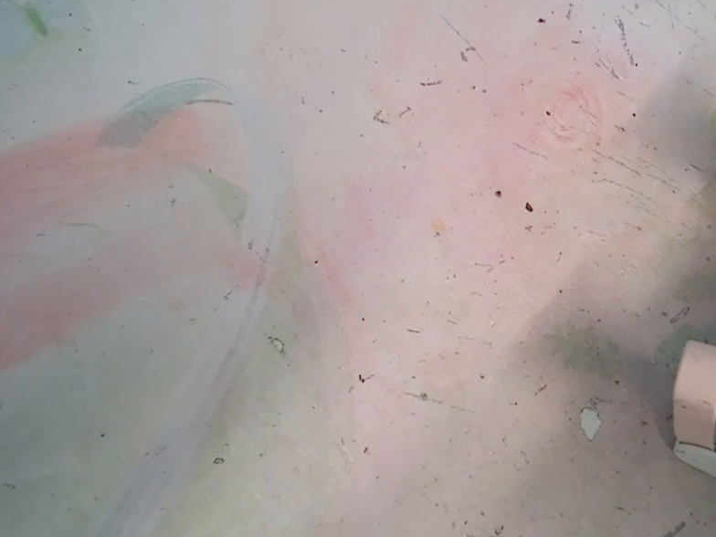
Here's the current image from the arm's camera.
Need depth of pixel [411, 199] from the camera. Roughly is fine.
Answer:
28 centimetres
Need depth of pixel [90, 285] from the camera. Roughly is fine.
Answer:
27 centimetres
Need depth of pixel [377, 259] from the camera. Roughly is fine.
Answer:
27 centimetres
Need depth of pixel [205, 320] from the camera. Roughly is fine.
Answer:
27 centimetres
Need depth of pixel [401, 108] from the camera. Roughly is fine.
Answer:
30 centimetres
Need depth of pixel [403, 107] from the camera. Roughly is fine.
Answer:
30 centimetres
